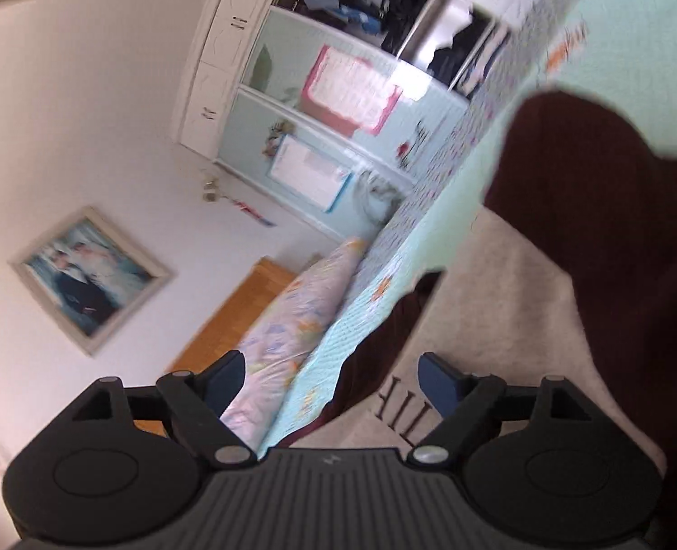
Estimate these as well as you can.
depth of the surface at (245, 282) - 1.944 m
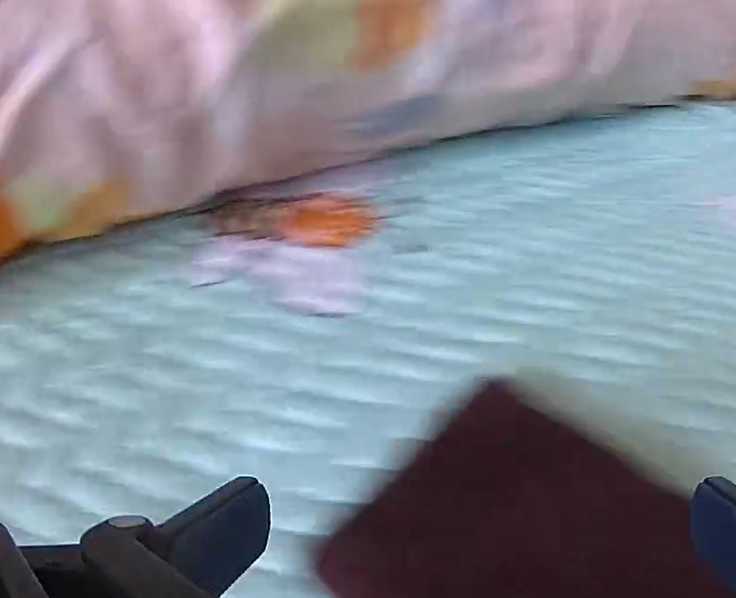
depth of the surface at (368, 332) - 0.259 m
